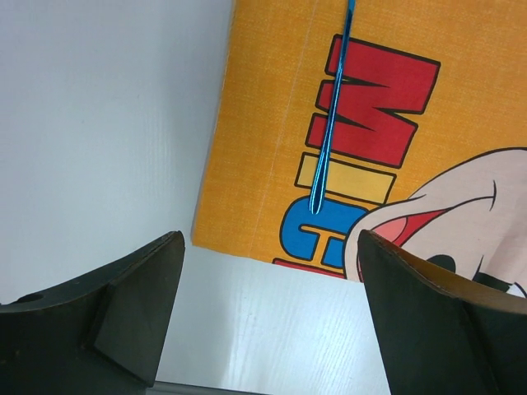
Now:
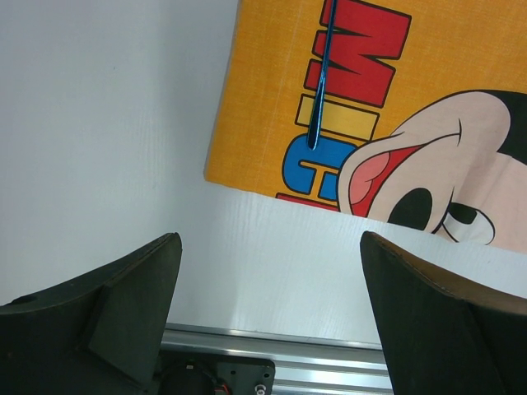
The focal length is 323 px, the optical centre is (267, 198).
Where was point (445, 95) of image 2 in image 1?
[478, 153]
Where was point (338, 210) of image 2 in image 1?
[345, 277]
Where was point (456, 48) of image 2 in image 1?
[496, 100]
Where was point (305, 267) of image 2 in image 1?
[307, 332]
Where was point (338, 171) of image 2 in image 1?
[345, 237]
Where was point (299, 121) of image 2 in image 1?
[299, 182]
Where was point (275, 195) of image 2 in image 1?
[272, 260]
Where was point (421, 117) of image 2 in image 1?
[447, 178]
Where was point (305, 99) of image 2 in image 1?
[306, 158]
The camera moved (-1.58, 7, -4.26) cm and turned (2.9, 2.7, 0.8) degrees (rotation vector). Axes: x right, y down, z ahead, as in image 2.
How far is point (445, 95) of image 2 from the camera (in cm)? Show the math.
Same point in image 1: (478, 153)
Lens distortion: small
With the camera's turn undone = (478, 153) rotated by (-2.9, -2.7, -0.8) degrees = (455, 168)
Disparity in y = 168 - 95 = 73 px
Pixels from centre = 168 - 198 = -30 px
Depth = (focal length · move down - pixels from centre · move ahead) / disparity = (323 · 7 - (-30) · (-4.26)) / 73 = (2261 - 127.8) / 73 = 2133.2 / 73 = 29.2 cm
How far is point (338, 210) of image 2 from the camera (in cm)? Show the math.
Same point in image 1: (345, 277)
Lens distortion: small
With the camera's turn undone = (345, 277) rotated by (-2.9, -2.7, -0.8) degrees = (331, 293)
Disparity in y = 293 - 210 = 83 px
Pixels from centre = 293 - 198 = 95 px
Depth = (focal length · move down - pixels from centre · move ahead) / disparity = (323 · 7 - 95 · (-4.26)) / 83 = (2261 - (-404.7)) / 83 = 2665.7 / 83 = 32.1 cm
